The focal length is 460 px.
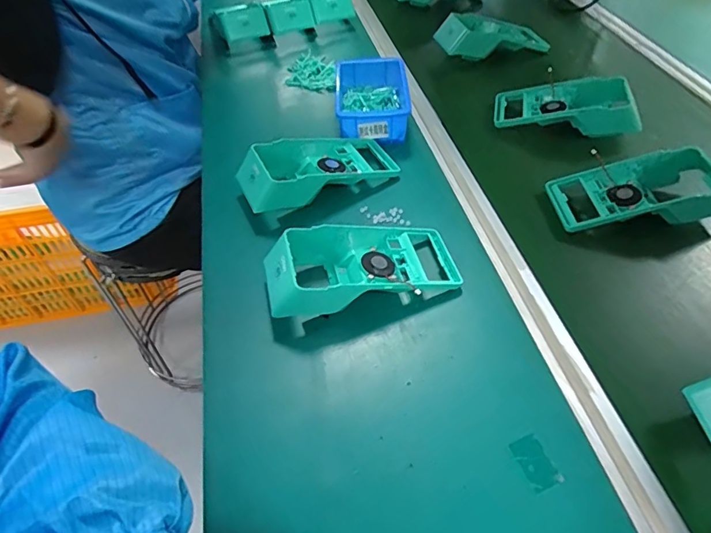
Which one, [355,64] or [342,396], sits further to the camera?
[355,64]

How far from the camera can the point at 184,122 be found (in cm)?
73.0

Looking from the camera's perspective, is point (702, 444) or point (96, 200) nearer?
point (702, 444)

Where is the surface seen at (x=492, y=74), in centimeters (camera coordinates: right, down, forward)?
(24.1, -33.9, 81.2)

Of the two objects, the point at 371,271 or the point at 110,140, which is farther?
the point at 110,140

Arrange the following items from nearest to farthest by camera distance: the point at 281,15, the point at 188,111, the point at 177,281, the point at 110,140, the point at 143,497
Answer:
1. the point at 143,497
2. the point at 110,140
3. the point at 188,111
4. the point at 281,15
5. the point at 177,281

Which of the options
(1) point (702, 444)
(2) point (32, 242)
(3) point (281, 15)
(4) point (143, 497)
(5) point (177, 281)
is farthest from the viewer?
(5) point (177, 281)

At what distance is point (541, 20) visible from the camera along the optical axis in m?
1.045

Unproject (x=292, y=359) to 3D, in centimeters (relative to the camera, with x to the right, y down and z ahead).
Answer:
(-5.8, 8.6, 42.4)

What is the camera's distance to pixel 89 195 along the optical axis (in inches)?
27.57

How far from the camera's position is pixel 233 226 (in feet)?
1.813

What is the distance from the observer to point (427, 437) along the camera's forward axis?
0.373 m

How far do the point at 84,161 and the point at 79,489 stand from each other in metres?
0.536

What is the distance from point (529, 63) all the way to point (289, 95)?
416 millimetres

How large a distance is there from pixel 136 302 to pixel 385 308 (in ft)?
3.521

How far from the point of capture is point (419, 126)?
61.0 cm

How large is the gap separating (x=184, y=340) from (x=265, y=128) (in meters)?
0.811

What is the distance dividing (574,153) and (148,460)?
692 millimetres

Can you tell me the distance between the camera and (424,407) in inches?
15.28

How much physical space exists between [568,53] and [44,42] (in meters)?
0.960

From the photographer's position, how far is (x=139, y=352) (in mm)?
1193

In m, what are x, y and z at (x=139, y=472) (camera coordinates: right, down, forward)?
(-0.136, 0.130, 0.289)

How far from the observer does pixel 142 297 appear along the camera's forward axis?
129.9cm
